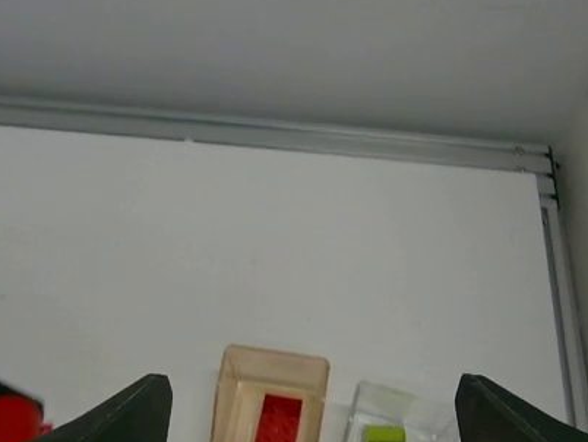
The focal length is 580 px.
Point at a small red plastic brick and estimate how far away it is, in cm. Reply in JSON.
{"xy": [278, 425], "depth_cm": 45.4}
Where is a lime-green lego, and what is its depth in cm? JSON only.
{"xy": [386, 441], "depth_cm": 44.9}
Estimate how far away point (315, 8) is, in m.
0.54
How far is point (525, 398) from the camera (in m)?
0.50
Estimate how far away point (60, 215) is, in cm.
55.9
